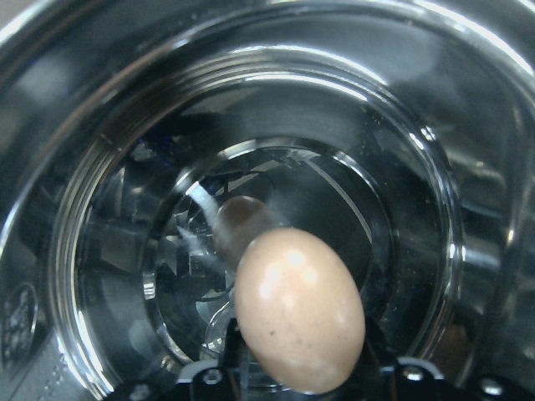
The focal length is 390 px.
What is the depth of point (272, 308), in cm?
13.3
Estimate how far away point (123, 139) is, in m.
0.185
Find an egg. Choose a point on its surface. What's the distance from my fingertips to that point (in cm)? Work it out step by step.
Where the fingertips would meet: pixel (299, 340), depth ≈ 16.0 cm
Egg: pixel (298, 304), depth ≈ 13.2 cm
Ahead = object depth - fingertip depth = 13.2 - 16.0 = -2.8 cm
Right of the fingertips ≈ -0.3 cm
Down from the fingertips ≈ -2.3 cm
Distance = sqrt(ahead^2 + right^2 + down^2) = sqrt((-2.8)^2 + (-0.3)^2 + (-2.3)^2) = 3.6 cm
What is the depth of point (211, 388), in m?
0.107
